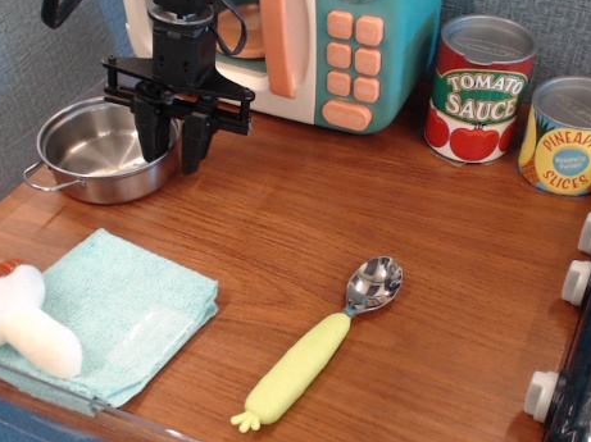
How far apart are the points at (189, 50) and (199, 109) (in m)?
0.04
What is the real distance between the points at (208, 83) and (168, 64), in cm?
2.9
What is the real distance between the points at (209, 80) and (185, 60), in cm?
2.7
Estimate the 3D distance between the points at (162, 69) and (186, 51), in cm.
2.3
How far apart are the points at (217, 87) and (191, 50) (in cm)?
3.1
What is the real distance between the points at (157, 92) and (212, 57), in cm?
4.5
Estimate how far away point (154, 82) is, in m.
0.51
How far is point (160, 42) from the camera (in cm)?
48.6
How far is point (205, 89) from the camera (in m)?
0.51
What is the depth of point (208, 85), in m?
0.51
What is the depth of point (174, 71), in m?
0.50
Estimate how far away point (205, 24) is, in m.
0.48
